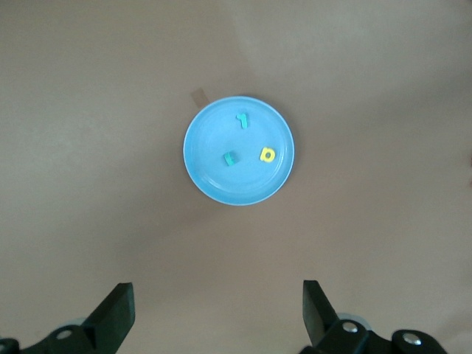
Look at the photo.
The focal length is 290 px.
> Estimate the camera's range to the blue plate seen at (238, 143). Report lengths in cm.
52.3 centimetres.
> in gripper frame, up/down to the blue plate, in cm?
Up by 9.7 centimetres.
> Estimate how far the blue plate sits to the left or right of the gripper tips. Report lengths in cm.
Right by 1.0 centimetres.
